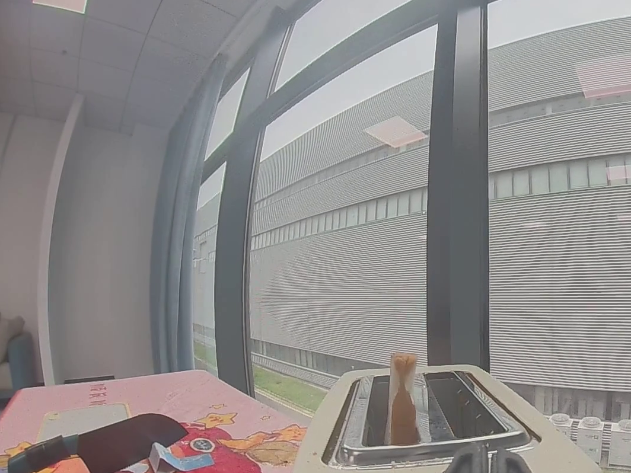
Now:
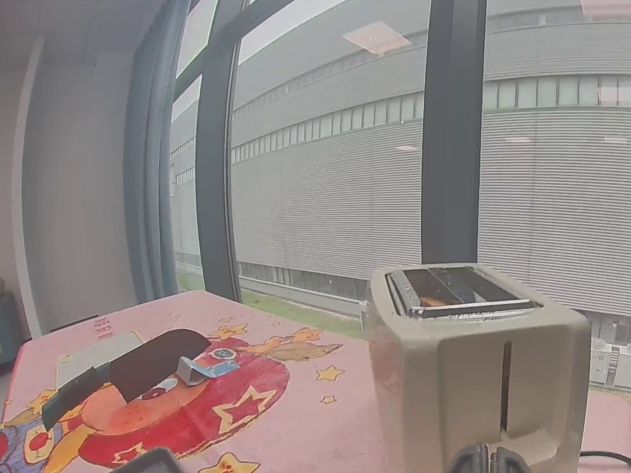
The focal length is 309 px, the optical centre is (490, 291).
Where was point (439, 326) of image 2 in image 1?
out of view
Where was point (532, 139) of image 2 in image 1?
[547, 222]
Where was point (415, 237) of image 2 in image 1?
[423, 327]
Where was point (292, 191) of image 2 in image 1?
[304, 277]
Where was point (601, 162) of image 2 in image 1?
[615, 237]
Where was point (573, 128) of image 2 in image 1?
[582, 204]
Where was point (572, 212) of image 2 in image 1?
[588, 294]
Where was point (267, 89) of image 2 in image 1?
[286, 177]
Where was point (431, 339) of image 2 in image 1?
out of view
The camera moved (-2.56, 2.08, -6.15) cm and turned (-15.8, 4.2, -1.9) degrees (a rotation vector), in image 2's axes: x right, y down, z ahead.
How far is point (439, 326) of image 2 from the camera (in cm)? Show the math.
In image 1: out of view, so can't triangulate
Estimated depth ~ 16.2 cm
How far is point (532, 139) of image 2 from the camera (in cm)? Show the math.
In image 1: (547, 222)
Lens distortion: too large to triangulate
Estimated depth ~ 65.2 cm
